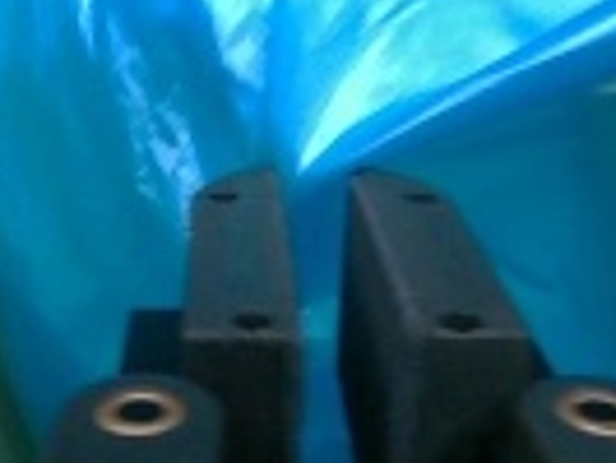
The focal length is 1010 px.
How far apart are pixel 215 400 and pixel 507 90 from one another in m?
0.055

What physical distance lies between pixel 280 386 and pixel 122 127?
0.184 ft

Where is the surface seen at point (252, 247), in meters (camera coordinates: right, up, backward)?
(-0.005, -0.001, -0.090)

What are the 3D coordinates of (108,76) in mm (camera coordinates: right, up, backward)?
(-25, 20, -124)

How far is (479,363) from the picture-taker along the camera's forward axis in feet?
0.256

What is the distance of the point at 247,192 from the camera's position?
3.99 inches

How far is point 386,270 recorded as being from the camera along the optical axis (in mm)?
87

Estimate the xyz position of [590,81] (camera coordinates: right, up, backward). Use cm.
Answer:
(3.1, 1.7, -11.4)

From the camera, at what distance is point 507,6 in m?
0.114

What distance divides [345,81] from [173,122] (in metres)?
0.022

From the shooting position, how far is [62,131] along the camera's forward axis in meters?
0.128

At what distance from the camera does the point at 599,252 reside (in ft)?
0.438

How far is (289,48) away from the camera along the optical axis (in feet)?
0.376

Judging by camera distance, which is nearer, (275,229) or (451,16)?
(275,229)

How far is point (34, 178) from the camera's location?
130 millimetres

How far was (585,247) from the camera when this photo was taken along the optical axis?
13.2cm

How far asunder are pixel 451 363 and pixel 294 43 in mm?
50

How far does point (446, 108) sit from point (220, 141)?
0.026 metres
